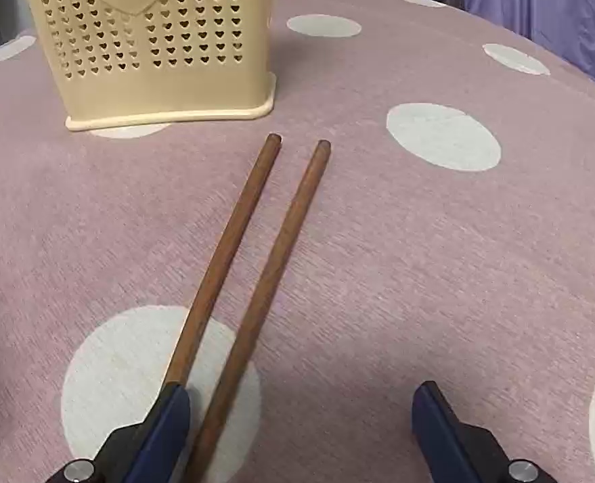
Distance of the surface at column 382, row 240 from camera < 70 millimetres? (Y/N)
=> N
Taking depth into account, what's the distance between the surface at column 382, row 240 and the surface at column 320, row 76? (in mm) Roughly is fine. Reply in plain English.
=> Somewhere around 152 millimetres.
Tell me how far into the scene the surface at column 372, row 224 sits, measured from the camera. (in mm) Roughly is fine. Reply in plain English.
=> Roughly 174 millimetres.
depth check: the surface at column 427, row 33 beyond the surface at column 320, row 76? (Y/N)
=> Y
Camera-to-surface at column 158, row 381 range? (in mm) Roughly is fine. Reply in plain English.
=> The surface at column 158, row 381 sits about 125 millimetres away.
